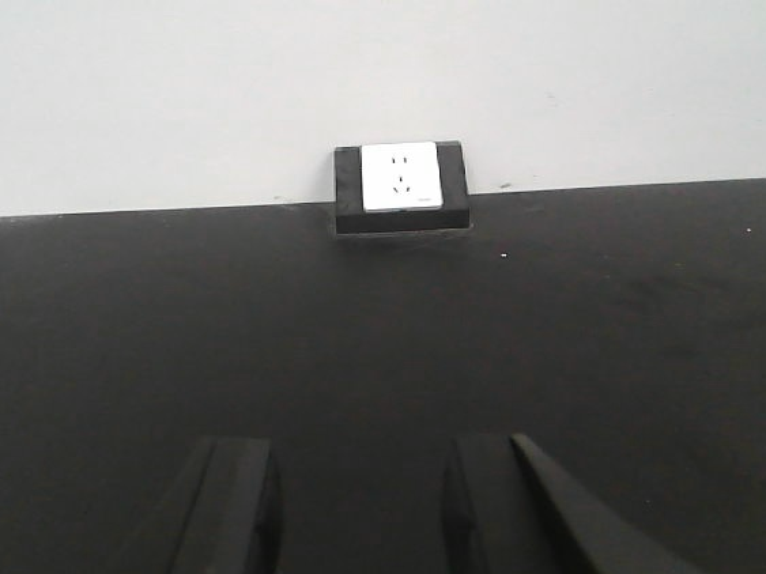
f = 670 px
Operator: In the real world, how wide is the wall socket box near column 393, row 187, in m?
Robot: about 0.144m
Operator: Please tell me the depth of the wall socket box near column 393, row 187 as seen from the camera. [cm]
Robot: about 74.5cm
